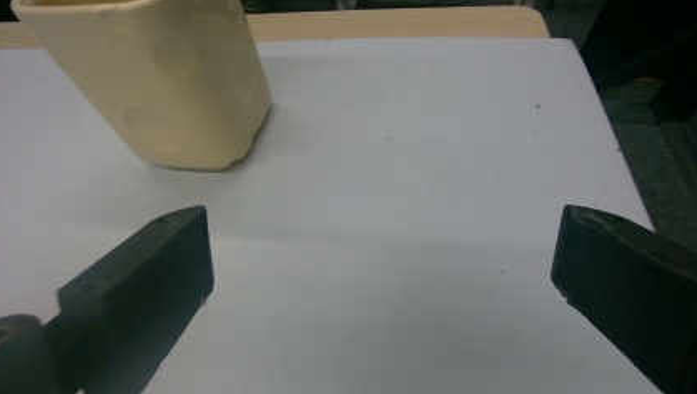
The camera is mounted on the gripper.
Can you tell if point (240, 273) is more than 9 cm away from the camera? Yes.
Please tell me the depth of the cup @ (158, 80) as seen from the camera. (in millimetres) 174 mm.
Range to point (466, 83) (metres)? 0.264 m.
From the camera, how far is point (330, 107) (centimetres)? 26.6 cm.
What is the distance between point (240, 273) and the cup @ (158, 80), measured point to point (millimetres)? 105 mm.
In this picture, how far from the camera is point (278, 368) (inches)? 6.4 in.
